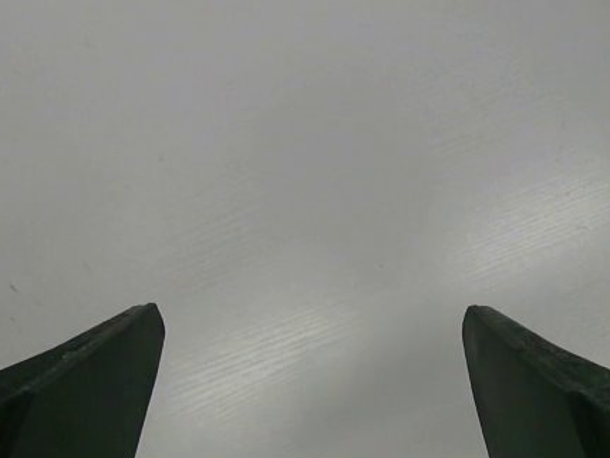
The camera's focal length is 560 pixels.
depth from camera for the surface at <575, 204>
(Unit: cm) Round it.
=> 38
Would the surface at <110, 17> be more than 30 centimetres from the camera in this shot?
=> yes
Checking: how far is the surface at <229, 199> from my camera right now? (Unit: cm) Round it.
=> 41
